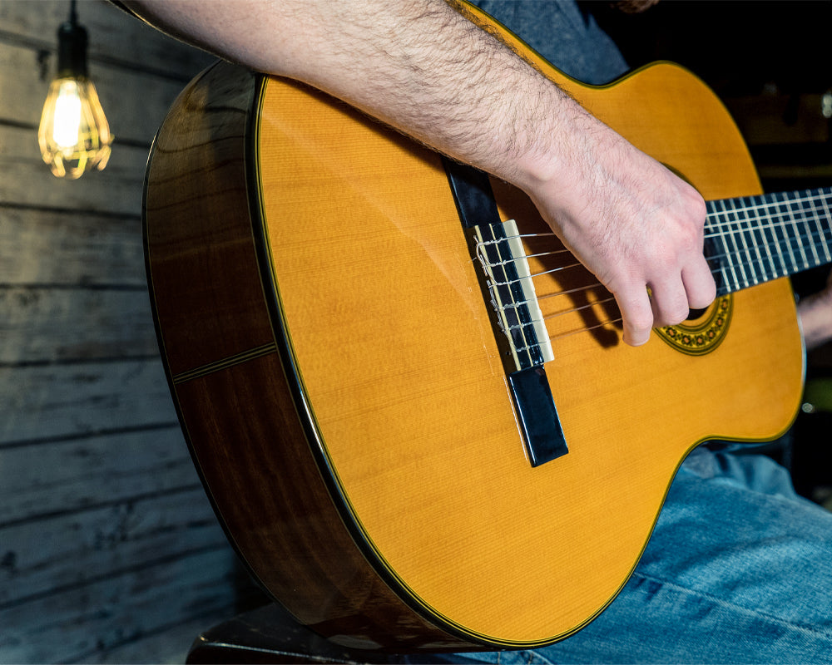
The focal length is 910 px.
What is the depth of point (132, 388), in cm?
95.5
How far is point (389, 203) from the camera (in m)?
0.496
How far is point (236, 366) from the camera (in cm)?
45.5
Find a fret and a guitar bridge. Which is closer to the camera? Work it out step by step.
Fret: at (729, 246), depth ≈ 67.7 cm
Guitar bridge: at (510, 310), depth ≈ 51.9 cm
Compare the depths: 51.9 < 67.7
Closer to the camera: guitar bridge
